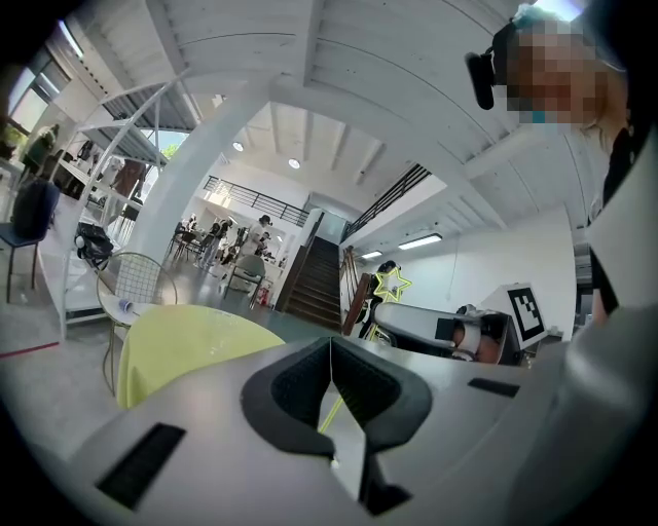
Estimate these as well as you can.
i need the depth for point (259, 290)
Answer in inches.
Relative to the camera, point (259, 290) sits at a depth of 103.1 in.
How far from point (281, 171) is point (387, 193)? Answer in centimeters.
The Euclidean distance from point (387, 193) to point (281, 171) measures 550.2 cm.
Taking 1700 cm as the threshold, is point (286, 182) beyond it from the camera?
No
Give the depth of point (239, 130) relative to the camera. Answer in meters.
Point (239, 130) appears at a camera distance of 1.075 m.
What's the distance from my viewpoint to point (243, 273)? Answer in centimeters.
From where the picture was taken, point (243, 273) is about 229.2 cm away.
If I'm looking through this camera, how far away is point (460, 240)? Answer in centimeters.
Point (460, 240) sits 238.0 cm from the camera.
